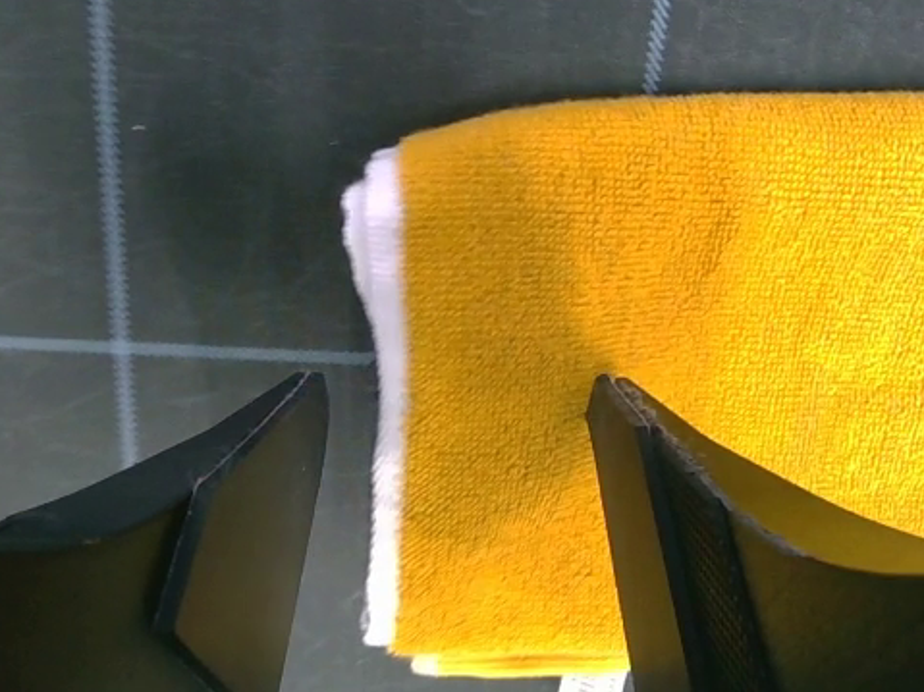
The towel @ column 840, row 280 within 0.05 m of the fingers' ends?
No

